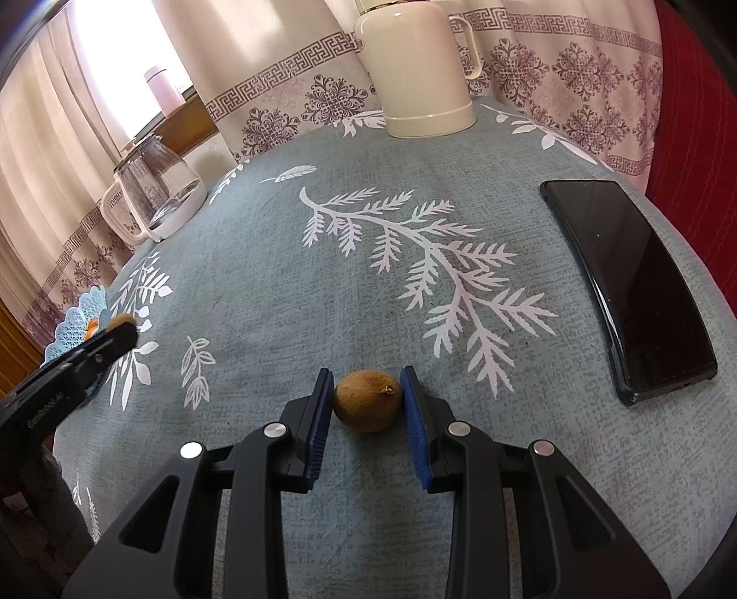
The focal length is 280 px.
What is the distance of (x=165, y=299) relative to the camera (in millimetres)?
267

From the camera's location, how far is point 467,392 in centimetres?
11.1

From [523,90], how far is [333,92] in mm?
381

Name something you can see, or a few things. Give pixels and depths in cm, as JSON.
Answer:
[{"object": "grey-blue leaf-print tablecloth", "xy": [369, 258], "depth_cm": 18.5}, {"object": "brown kiwi-like fruit", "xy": [367, 401], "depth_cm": 10.4}]

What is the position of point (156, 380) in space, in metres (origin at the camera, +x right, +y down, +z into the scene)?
(-0.179, 0.065, 0.187)

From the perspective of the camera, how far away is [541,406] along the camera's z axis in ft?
0.311

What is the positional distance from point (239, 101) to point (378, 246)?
20.84 inches

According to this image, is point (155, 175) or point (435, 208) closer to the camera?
point (435, 208)

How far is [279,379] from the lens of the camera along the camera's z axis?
0.149 meters

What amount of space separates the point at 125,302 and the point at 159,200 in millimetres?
227

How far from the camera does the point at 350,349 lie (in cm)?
14.7

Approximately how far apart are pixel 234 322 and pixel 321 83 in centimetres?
51.3

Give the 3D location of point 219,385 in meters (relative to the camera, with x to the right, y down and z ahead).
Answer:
(-0.095, 0.053, 0.161)

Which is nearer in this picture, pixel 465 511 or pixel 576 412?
pixel 465 511

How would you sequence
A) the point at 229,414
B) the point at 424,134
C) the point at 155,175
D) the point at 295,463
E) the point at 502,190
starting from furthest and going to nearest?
the point at 155,175, the point at 424,134, the point at 502,190, the point at 229,414, the point at 295,463

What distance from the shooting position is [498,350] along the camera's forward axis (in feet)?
0.386

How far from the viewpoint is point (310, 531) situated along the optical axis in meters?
0.090

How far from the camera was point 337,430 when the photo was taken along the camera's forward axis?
0.395ft
